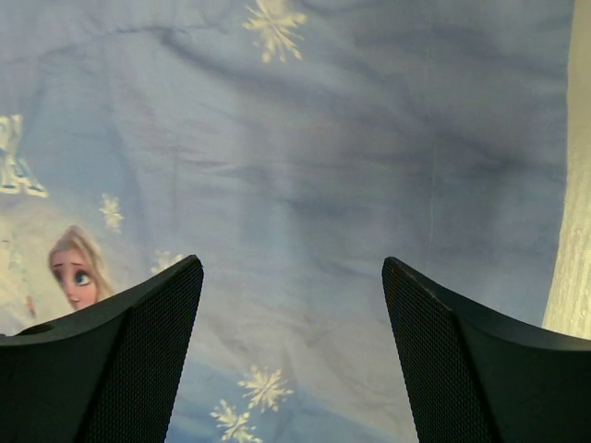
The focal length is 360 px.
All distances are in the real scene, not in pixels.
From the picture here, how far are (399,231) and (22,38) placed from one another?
359mm

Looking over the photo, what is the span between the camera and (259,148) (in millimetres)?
207

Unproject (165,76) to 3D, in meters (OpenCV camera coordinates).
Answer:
(-0.084, -0.094, 0.231)

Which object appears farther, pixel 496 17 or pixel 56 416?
pixel 496 17

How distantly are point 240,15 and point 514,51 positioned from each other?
0.450 feet

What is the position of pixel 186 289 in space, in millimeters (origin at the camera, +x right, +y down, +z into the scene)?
(-40, 24, 130)

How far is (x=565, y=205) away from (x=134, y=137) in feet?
0.843

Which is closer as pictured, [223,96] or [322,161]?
[322,161]

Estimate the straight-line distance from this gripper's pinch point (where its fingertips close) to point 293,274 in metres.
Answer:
0.065

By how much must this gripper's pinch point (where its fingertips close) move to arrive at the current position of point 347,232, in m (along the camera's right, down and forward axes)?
(0.030, -0.012, 0.042)

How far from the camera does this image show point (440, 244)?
0.168 metres

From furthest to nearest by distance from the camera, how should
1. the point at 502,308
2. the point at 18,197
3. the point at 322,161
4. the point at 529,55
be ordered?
1. the point at 18,197
2. the point at 322,161
3. the point at 502,308
4. the point at 529,55

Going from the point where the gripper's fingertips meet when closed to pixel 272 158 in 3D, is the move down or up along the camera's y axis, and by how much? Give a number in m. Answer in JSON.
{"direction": "up", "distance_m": 0.053}

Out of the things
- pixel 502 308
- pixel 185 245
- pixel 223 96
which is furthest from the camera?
pixel 185 245

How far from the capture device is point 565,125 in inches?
5.38

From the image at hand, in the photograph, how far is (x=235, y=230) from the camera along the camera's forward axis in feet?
0.742

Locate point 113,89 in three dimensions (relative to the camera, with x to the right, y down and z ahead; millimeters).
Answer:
(-134, -96, 261)

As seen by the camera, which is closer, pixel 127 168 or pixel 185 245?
pixel 185 245

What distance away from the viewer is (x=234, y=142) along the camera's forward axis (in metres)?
0.215

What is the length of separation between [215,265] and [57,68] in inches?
8.52

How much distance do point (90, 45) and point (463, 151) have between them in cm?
26.9

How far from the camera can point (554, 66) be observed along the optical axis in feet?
0.441

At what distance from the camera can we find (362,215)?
0.185m

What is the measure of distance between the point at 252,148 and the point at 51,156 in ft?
0.745

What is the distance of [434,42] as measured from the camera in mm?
152

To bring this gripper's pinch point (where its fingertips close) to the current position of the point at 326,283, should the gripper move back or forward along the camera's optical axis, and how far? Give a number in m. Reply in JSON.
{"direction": "forward", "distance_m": 0.055}

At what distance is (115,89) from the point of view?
0.259 metres
